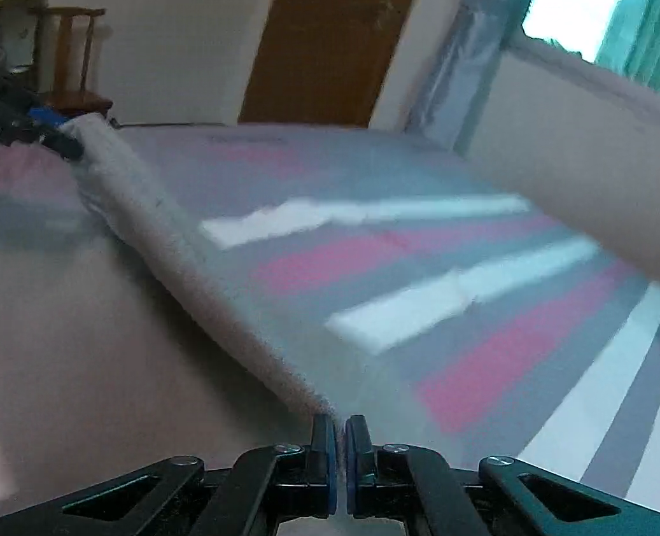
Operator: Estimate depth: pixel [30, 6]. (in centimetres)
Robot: 132.6
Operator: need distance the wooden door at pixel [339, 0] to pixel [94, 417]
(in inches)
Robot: 76.2
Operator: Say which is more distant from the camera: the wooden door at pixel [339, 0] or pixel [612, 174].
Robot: wooden door at pixel [339, 0]
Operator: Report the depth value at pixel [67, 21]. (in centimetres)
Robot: 149.9
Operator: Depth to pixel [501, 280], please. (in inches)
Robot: 22.9
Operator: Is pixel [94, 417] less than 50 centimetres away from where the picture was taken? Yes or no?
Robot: Yes
